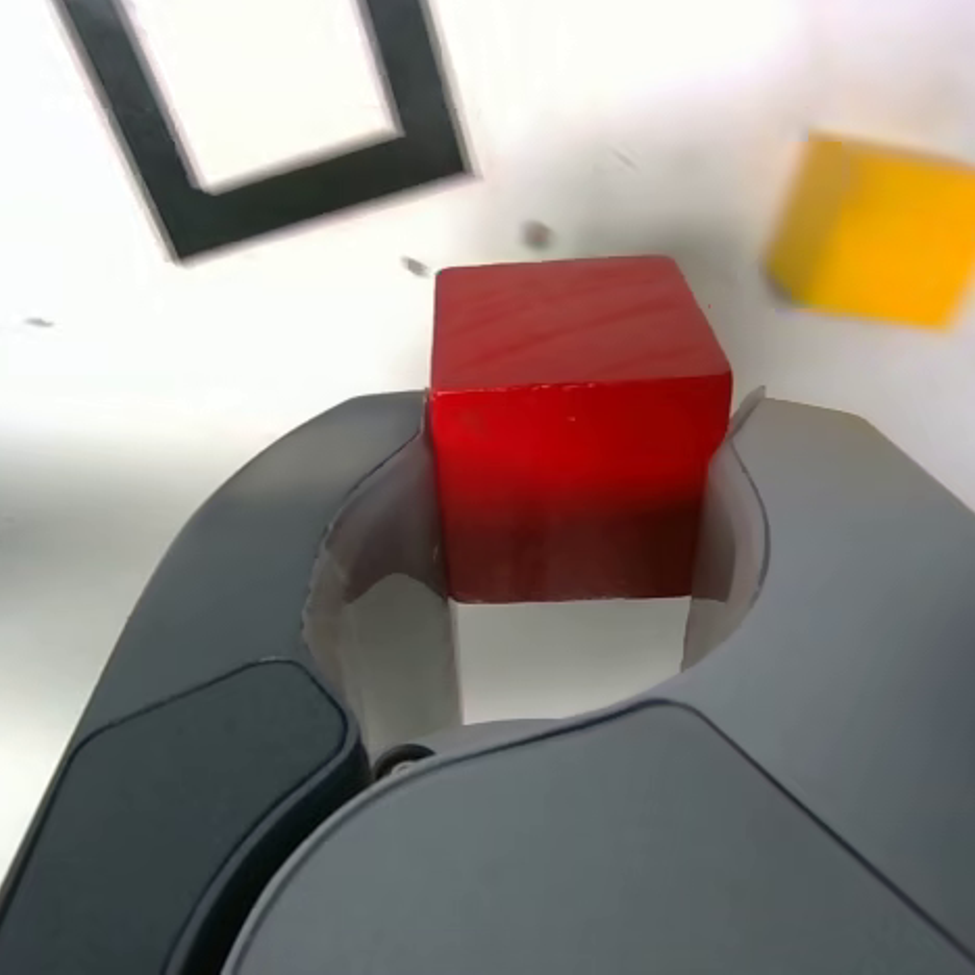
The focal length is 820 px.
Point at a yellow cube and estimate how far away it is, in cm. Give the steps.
Position in the image: (888, 230)
Edge pixels: (863, 316), (912, 152)
Size in the image = √((912 − 863)² + (316 − 152)²) = 171 px
Real size ≈ 4.1 cm
Distance from the camera = focal length × real size / size in the image = 820 × 4.1 / 171 = 19.7 cm
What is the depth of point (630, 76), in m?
0.222
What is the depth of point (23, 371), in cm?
27.7
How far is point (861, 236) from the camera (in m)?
0.204
